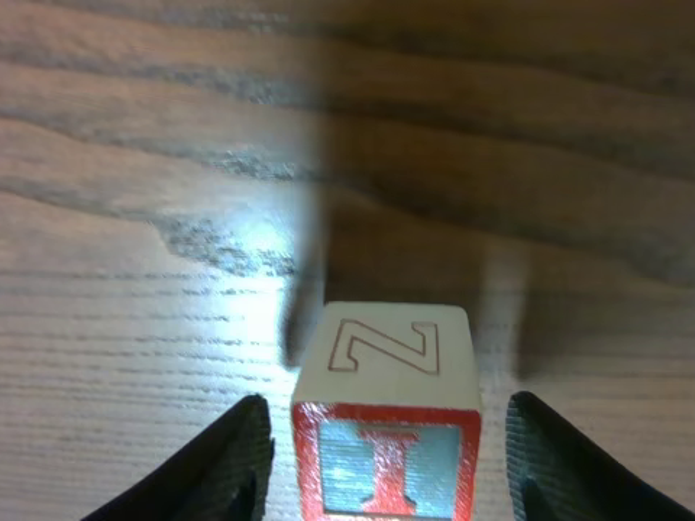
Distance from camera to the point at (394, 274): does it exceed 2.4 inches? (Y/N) Y
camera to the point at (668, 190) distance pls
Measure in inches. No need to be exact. Its depth is about 3 inches.
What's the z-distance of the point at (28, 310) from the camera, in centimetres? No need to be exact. 11 centimetres, roughly.
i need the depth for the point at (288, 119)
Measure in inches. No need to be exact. Approximately 3 inches.
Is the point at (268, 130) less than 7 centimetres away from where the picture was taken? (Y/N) N
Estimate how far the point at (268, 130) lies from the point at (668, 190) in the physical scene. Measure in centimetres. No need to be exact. Around 7 centimetres, point to point.
